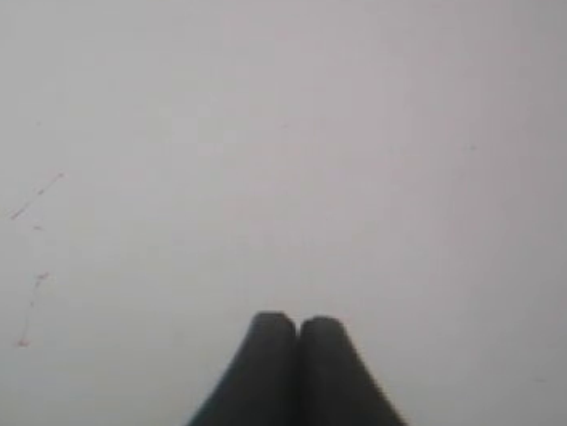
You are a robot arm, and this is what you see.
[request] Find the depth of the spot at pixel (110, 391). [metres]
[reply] Approximately 0.308 metres.
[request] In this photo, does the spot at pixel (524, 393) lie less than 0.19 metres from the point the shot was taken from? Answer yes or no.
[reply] No
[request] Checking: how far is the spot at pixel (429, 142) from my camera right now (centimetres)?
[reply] The spot at pixel (429, 142) sits about 43.0 centimetres away.
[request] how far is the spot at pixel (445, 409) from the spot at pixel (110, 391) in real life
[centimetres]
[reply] ~12.6 centimetres
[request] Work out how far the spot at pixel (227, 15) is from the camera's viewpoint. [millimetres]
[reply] 548 millimetres, roughly.
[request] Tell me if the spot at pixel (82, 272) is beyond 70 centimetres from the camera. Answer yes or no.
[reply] No
